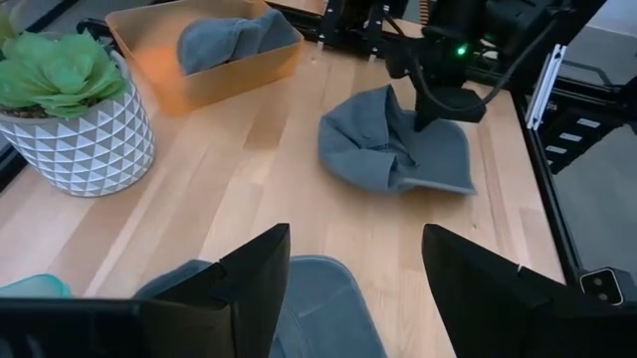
1. To bring the plant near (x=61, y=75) into the middle of the view after focusing on the hat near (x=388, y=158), should I tell the operator to pan right or left?
Left
2. If the plant were stacked directly on top of the hat, which way would the plant have to shift sideways in the image: left or right?
Right
